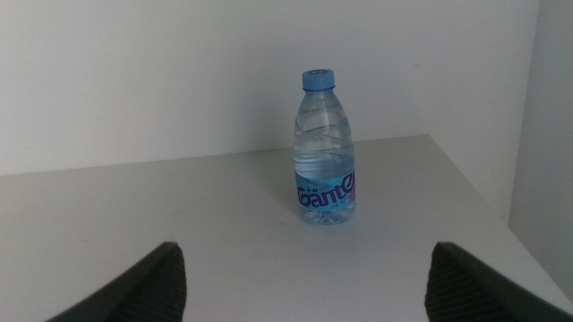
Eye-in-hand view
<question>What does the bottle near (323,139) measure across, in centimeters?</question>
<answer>6.2 centimeters</answer>
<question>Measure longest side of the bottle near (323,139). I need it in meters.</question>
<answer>0.163 meters</answer>
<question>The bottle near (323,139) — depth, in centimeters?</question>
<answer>40.2 centimeters</answer>
